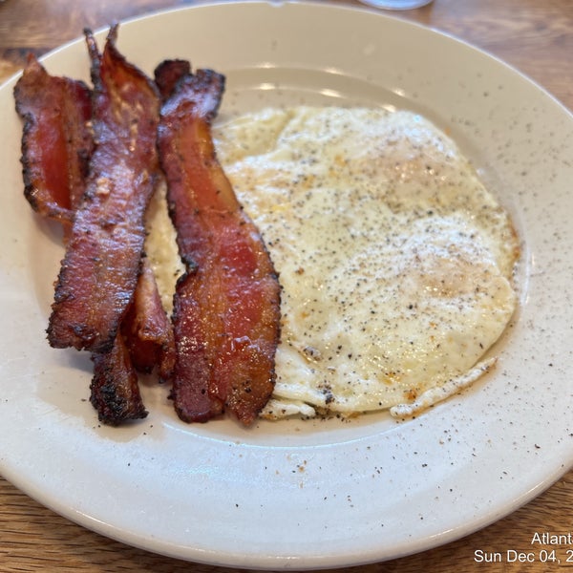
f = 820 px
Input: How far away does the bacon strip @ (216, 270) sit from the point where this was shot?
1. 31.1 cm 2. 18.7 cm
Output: 1.
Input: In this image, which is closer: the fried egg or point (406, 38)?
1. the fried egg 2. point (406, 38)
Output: 1.
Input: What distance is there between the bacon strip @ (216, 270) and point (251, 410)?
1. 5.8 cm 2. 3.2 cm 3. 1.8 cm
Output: 1.
